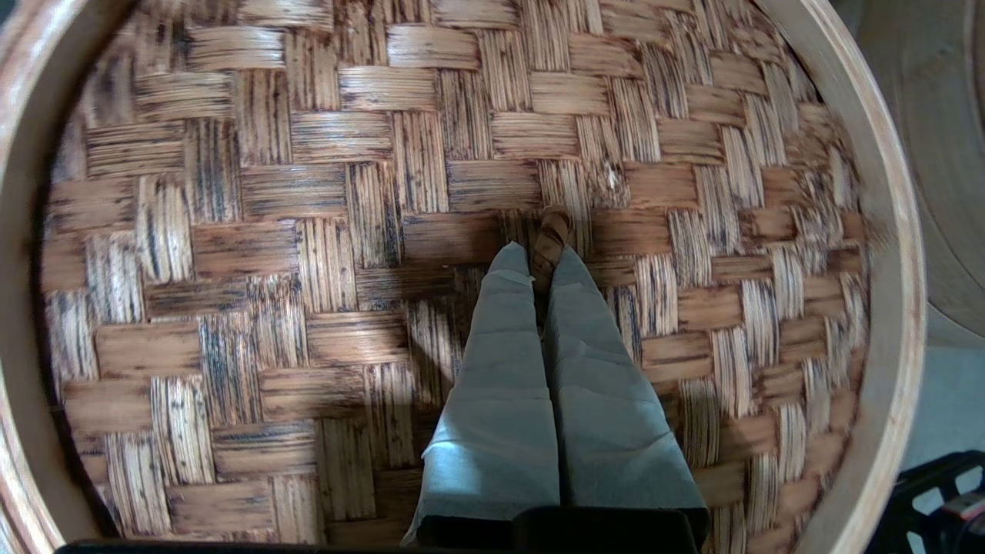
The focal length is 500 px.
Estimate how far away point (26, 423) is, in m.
0.121
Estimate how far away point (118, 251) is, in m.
0.130
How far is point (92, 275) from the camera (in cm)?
13.0
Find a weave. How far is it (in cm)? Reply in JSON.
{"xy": [308, 231], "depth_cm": 13.7}
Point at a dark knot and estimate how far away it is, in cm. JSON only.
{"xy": [550, 233], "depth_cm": 14.1}
